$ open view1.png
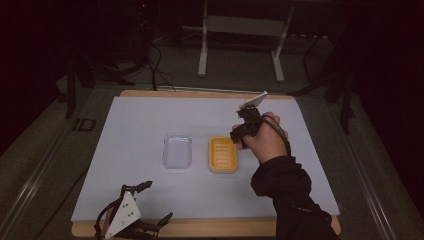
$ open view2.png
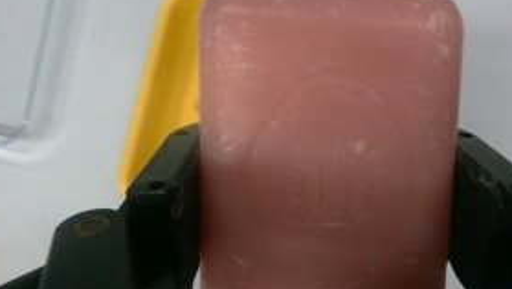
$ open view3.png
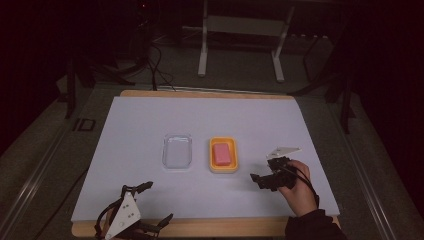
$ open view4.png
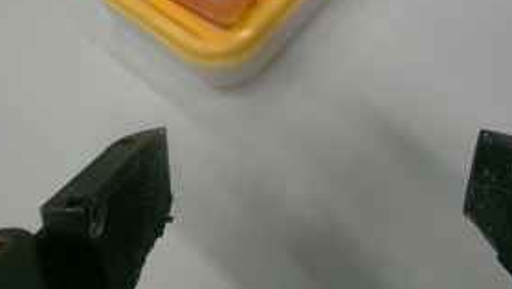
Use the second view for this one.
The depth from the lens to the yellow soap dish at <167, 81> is 0.223 meters.
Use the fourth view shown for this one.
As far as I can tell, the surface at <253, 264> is 0.166 meters from the camera.
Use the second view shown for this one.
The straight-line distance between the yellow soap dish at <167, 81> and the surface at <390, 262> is 0.178 meters.
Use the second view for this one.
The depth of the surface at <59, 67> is 0.254 meters.
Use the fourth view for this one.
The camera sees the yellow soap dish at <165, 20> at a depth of 0.166 meters.
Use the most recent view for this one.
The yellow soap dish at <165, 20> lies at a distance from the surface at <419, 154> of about 0.125 meters.
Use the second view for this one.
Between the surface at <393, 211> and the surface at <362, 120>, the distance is 0.018 meters.
